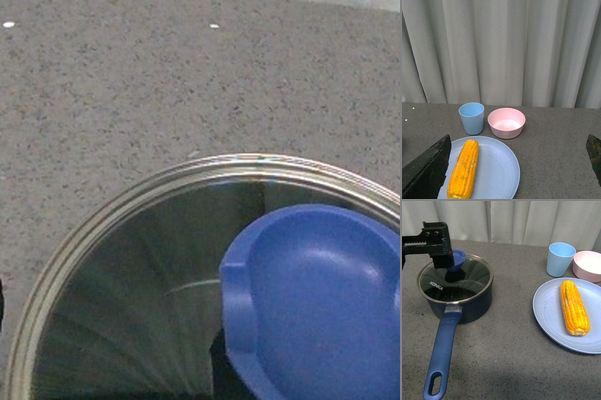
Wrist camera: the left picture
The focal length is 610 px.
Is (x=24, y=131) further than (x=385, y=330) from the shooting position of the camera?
Yes

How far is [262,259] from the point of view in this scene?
153 millimetres

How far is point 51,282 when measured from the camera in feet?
0.624

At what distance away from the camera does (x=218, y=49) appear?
15.88 inches

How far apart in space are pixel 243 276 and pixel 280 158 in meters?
0.092

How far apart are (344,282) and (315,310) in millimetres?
11

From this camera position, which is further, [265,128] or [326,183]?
[265,128]

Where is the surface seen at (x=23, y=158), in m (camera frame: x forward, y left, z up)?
(0.327, 0.096, 0.022)

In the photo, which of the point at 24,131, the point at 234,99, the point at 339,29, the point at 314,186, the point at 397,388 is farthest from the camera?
the point at 339,29

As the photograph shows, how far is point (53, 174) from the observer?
32.5cm

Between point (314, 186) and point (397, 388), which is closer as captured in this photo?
point (397, 388)

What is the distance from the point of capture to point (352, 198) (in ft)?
0.742

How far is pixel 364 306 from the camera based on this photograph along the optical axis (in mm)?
152

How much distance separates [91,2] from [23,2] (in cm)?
4.6

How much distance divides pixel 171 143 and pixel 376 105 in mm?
141

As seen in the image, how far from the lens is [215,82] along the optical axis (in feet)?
1.259

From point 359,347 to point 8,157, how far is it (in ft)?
0.775

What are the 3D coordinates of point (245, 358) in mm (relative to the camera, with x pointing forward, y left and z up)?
(137, -10, -35)

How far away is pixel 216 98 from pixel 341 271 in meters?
0.236

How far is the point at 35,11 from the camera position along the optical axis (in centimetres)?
40.1

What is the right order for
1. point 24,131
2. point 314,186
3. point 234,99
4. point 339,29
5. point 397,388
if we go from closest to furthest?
point 397,388 → point 314,186 → point 24,131 → point 234,99 → point 339,29

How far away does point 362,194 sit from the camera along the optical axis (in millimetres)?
227

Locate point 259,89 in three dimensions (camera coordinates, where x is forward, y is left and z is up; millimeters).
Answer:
(386, -38, 71)
